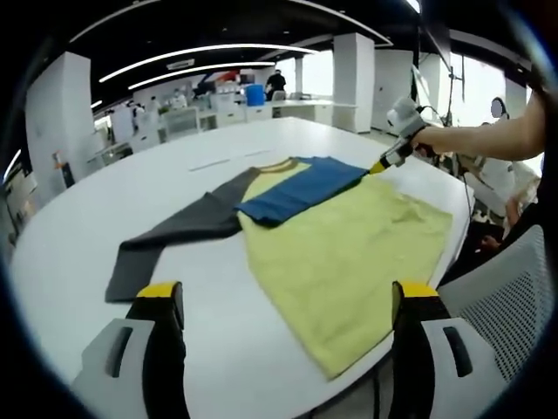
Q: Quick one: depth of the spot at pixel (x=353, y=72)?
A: The camera is 3328 mm from the spot at pixel (x=353, y=72).
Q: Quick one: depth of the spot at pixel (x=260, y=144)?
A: The camera is 648 mm from the spot at pixel (x=260, y=144).
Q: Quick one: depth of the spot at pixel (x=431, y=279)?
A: The camera is 182 mm from the spot at pixel (x=431, y=279).
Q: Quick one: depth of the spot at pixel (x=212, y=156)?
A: The camera is 570 mm from the spot at pixel (x=212, y=156).
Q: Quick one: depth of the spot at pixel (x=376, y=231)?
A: The camera is 267 mm from the spot at pixel (x=376, y=231).
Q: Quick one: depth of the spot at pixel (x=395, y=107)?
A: The camera is 284 mm from the spot at pixel (x=395, y=107).
